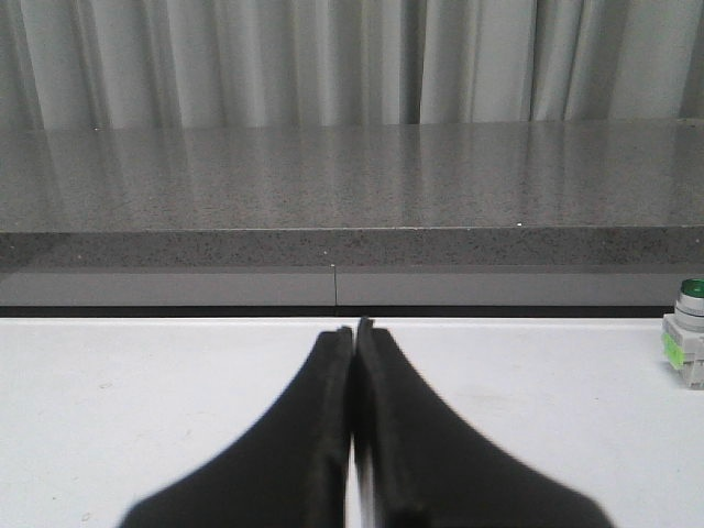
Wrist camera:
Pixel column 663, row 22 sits 1.025 meters from the camera.
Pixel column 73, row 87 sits 1.145 meters from the camera.
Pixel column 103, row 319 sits 0.574 meters from the camera.
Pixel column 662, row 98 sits 1.073 meters from the camera.
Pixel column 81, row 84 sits 1.154 meters from the camera.
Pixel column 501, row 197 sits 0.594 meters from the camera.
